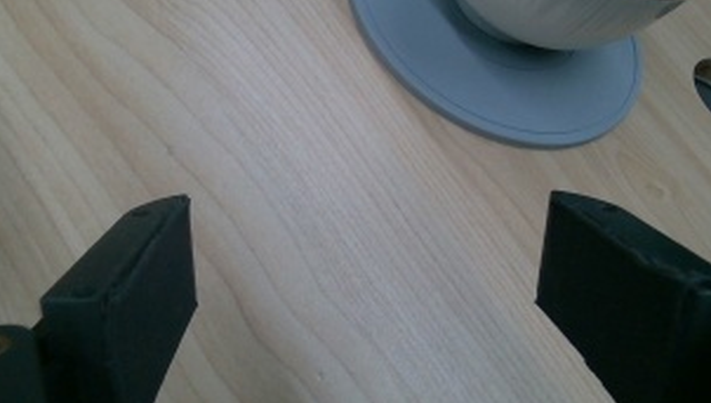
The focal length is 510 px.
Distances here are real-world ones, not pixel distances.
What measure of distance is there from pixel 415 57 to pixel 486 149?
0.165 feet

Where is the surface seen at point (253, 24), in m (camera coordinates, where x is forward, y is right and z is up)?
(0.209, -0.043, 0.074)

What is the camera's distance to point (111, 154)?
0.170 meters

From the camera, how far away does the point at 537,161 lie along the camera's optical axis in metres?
0.229

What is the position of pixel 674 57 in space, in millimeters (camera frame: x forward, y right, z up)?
(293, 178, 81)

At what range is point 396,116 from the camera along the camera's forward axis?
21.4 cm

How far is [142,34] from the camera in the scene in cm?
19.1

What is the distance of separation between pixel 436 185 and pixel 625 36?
0.094 metres

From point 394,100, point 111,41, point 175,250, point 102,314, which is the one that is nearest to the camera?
point 102,314

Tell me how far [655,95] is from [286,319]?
229 millimetres

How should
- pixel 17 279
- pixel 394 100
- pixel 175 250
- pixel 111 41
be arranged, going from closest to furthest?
pixel 175 250
pixel 17 279
pixel 111 41
pixel 394 100

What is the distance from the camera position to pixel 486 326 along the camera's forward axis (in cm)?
19.0

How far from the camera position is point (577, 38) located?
203 mm

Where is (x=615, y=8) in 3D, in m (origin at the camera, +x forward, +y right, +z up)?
(0.185, 0.093, 0.069)

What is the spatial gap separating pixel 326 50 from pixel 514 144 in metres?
0.091

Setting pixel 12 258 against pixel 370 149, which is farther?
pixel 370 149

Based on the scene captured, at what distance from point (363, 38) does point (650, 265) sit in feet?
0.572

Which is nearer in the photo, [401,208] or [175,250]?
[175,250]

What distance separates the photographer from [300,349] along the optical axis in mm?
165

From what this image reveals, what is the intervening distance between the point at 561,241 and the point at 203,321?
4.36 inches

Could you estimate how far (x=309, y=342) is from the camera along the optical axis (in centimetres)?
16.7

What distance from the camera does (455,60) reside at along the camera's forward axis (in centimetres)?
23.1

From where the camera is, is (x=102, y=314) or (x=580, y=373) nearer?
(x=102, y=314)
